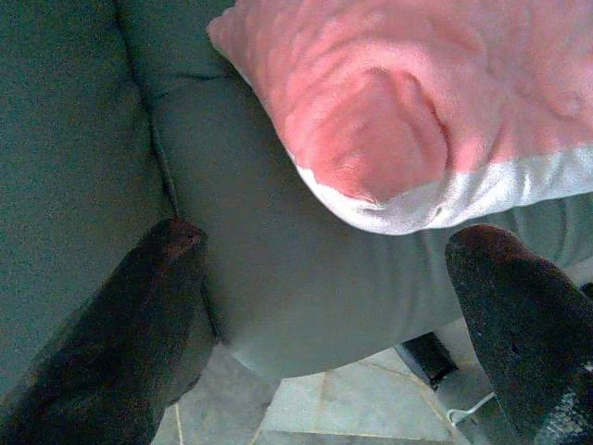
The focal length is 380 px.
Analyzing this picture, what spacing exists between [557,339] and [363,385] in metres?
0.685

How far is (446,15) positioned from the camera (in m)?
0.148

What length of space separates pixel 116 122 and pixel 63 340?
0.242 meters

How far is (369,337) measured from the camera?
0.262 meters

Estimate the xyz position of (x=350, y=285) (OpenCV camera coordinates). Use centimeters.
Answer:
(3.1, 4.0, 23.9)

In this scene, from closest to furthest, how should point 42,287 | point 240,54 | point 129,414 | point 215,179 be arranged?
1. point 129,414
2. point 42,287
3. point 240,54
4. point 215,179

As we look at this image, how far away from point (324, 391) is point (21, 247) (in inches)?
24.13

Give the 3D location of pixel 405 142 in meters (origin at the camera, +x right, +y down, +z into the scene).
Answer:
(0.037, -0.028, 0.135)

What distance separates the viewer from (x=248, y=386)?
696 millimetres

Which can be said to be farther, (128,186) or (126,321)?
(128,186)

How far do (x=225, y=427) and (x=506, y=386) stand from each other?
28.50 inches

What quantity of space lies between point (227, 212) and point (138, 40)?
18.8 cm

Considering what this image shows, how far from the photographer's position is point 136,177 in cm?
25.5

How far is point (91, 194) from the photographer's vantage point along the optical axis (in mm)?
214

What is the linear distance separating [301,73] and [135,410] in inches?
5.45

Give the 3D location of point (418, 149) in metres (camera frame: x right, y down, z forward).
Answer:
(0.042, -0.026, 0.135)

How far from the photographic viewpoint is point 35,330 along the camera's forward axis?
0.172 metres

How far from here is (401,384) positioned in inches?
26.66

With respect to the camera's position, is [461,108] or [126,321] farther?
[461,108]

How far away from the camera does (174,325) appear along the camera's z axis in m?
0.079

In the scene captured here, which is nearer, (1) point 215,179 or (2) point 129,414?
(2) point 129,414

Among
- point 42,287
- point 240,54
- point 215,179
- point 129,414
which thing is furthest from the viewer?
point 215,179

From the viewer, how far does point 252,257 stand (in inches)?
9.53
